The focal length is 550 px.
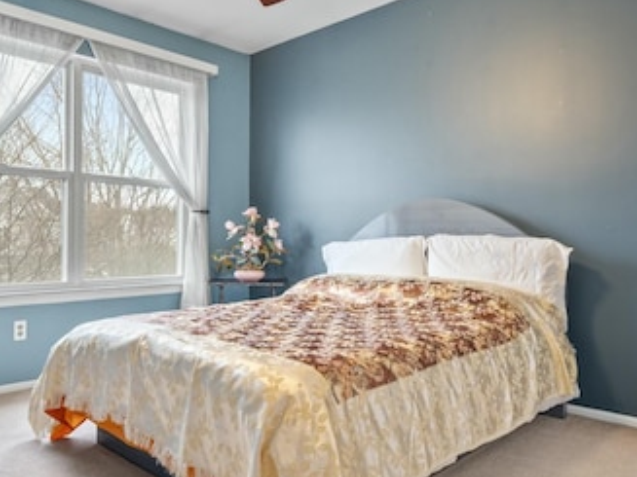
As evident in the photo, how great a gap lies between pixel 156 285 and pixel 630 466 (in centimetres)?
310

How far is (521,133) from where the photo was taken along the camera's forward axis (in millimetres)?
3451

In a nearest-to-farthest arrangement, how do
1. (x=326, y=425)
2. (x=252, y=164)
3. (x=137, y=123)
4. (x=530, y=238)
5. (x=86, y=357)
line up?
(x=326, y=425), (x=86, y=357), (x=530, y=238), (x=137, y=123), (x=252, y=164)

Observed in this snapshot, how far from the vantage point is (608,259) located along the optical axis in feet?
10.3

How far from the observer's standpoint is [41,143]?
11.4 feet

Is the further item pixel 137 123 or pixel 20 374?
pixel 137 123

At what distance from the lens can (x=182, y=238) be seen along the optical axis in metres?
4.35

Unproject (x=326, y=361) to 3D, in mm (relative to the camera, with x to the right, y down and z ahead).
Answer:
(15, 382, 1705)

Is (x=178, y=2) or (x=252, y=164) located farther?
(x=252, y=164)

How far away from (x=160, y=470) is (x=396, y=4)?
11.1 ft

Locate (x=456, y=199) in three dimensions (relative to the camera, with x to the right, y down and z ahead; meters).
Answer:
(0.86, -0.25, 3.68)

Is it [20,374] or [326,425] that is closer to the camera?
[326,425]

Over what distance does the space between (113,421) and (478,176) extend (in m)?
2.62

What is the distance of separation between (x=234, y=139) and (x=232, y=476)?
3590mm

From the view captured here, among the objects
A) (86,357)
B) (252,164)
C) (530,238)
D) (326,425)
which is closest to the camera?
(326,425)

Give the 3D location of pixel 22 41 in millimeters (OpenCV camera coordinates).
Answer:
(-1869, -1240, 3245)

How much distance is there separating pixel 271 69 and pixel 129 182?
1.64 m

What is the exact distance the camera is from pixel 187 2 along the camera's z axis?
374cm

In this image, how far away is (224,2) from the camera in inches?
149

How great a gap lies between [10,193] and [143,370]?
2075mm

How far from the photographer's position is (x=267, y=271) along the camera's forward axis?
4639 millimetres

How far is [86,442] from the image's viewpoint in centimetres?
244

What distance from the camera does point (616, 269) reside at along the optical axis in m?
3.13
